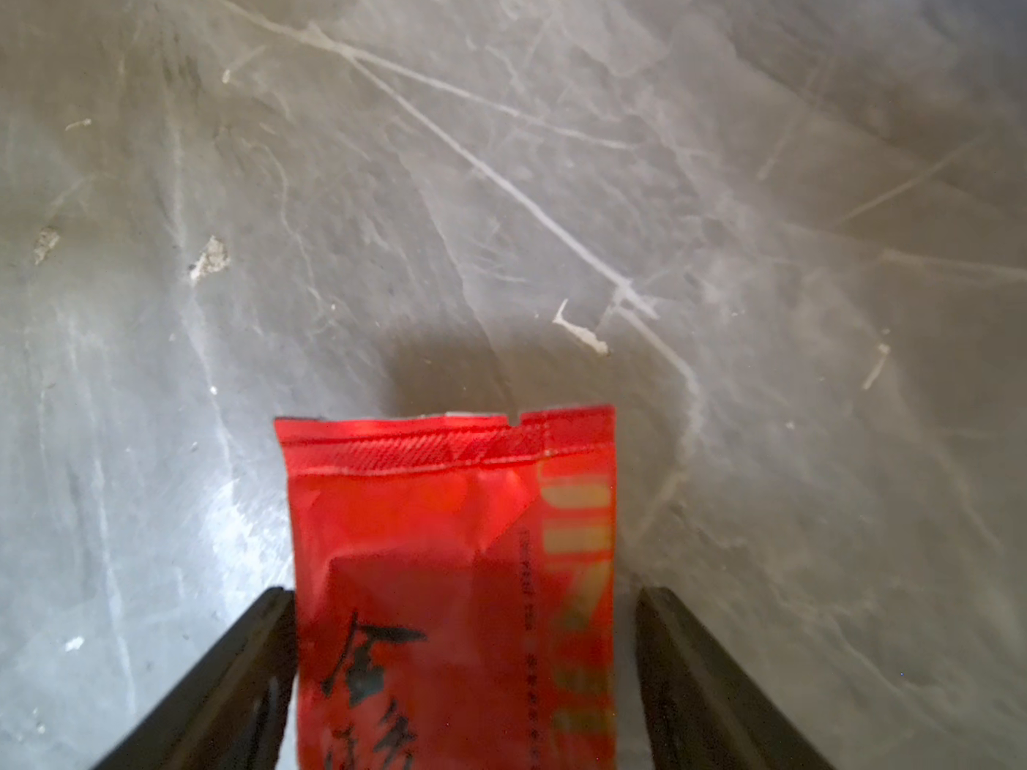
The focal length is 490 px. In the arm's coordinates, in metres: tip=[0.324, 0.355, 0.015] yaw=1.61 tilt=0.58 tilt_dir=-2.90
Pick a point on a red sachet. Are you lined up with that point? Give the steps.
Red sachet: at (450, 515)
Where the gripper would land: (461, 615)
Offset right in the image ~ 0.001 m
Offset up in the image ~ 0.022 m
Image right, in the arm's axes = (cos(yaw), sin(yaw)) = (cos(1.61), sin(1.61)) = (-0.039, 0.999)
Image up, in the arm's axes = (-sin(yaw), cos(yaw)) = (-0.999, -0.039)
Move = offset right * image right + offset up * image up = 0.001 * (-0.039, 0.999) + 0.022 * (-0.999, -0.039) = (-0.022, 0.000) m
New position = tip + move = (0.324, 0.355) + (-0.022, 0.000) = (0.302, 0.355) m
Length of the move = sqrt((-0.022)**2 + 0.000**2) = 0.022 m
Lined up (within 0.02 m)? 0.022 >= 0.02, so no
